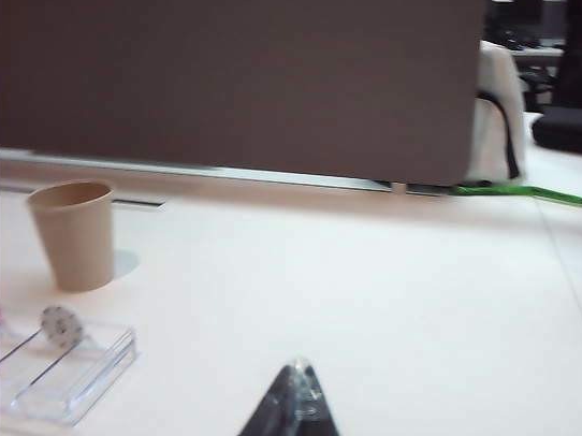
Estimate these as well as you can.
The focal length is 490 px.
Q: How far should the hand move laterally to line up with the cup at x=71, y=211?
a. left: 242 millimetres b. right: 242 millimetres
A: a
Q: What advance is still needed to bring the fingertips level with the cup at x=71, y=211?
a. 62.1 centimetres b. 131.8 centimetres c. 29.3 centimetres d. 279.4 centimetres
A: c
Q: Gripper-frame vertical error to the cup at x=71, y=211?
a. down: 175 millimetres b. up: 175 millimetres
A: a
